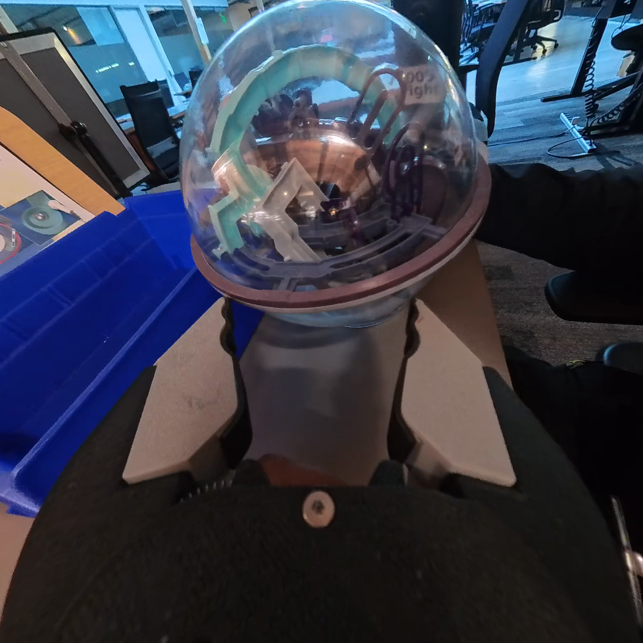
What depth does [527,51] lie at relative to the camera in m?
4.54

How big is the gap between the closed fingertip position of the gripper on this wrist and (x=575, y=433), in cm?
31.6

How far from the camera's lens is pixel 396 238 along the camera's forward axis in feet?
0.32

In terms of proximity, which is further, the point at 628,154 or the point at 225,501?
the point at 628,154

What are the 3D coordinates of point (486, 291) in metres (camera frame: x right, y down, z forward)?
(0.150, -0.027, 0.247)

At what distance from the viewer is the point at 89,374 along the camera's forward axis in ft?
0.92

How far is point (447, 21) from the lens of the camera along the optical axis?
18.9 cm

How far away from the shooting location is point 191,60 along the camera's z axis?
4.92 m

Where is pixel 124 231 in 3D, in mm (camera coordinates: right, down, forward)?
(-242, -110, 331)

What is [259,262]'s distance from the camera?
106mm

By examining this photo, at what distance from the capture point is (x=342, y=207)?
10.0cm

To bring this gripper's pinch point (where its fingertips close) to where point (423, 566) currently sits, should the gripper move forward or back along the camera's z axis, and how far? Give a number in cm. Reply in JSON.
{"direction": "back", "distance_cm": 10.9}

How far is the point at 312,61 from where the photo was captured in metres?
0.10

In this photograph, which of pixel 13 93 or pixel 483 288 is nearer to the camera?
pixel 483 288

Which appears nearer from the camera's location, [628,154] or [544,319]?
[544,319]

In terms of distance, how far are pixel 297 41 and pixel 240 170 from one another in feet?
0.17

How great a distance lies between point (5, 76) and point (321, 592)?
95.8cm

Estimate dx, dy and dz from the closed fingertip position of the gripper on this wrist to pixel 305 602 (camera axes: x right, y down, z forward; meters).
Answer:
(-0.002, 0.056, -0.112)

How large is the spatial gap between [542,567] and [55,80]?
1021mm

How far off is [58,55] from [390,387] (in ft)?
3.27

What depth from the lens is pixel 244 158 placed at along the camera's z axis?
104 millimetres

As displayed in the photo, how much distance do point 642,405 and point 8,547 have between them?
1.810 feet

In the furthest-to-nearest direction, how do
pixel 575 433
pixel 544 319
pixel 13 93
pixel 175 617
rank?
pixel 544 319
pixel 13 93
pixel 575 433
pixel 175 617

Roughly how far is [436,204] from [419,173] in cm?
1.3

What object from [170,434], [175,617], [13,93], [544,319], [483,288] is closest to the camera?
[175,617]

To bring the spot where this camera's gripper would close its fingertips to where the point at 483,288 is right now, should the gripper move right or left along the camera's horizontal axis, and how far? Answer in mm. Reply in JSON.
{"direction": "right", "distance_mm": 151}

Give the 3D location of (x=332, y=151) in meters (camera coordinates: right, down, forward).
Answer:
(0.004, -0.063, 0.100)
